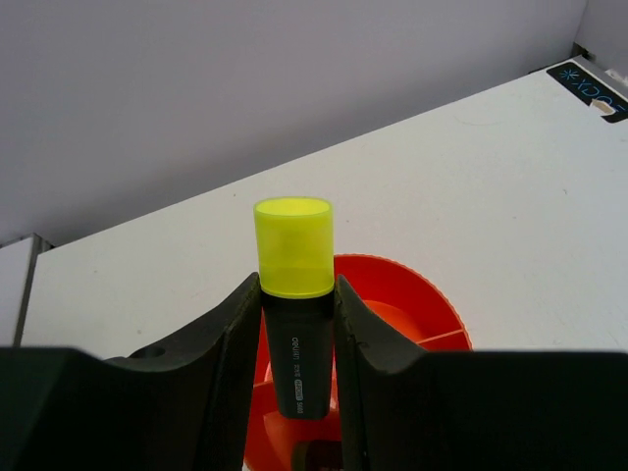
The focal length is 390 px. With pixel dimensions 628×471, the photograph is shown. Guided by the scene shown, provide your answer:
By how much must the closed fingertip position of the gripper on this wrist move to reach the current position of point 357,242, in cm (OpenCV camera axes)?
(4.9, -1.5, 23.2)

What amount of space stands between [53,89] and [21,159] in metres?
0.096

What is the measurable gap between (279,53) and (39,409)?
1.402 feet

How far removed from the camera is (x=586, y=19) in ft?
1.538

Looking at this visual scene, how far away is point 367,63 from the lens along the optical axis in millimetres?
439

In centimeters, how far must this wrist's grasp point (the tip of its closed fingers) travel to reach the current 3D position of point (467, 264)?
24.2

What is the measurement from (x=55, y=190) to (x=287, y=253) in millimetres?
445

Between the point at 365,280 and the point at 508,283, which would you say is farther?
the point at 508,283

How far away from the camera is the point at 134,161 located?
449mm

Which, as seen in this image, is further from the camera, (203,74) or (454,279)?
(203,74)

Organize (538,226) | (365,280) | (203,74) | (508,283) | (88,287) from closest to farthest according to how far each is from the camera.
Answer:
(365,280) → (508,283) → (538,226) → (203,74) → (88,287)

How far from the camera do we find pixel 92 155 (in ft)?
1.405

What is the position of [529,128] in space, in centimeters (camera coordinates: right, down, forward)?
(23.6, -12.4, 41.7)

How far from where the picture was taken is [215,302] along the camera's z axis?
0.378 meters

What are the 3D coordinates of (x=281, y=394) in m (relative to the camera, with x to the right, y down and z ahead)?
(-0.014, 0.064, 0.160)

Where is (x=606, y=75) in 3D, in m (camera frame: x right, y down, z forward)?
(0.346, -0.197, 0.449)

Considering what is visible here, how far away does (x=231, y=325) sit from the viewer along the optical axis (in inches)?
3.73

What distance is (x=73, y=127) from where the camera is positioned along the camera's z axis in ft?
1.309

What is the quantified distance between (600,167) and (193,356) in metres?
0.436

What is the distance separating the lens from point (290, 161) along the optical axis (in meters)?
0.470

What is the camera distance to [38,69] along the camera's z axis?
13.80 inches

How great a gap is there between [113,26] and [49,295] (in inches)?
11.62

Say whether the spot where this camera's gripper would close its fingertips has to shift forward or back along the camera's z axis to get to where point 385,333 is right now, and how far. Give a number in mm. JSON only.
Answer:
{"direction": "back", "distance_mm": 58}

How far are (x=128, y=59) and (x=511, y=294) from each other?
411mm

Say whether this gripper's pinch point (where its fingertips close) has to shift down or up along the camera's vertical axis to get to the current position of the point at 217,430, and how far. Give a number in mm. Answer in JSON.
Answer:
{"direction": "down", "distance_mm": 18}

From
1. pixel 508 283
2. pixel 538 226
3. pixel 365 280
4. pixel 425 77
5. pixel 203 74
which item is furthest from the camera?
pixel 425 77
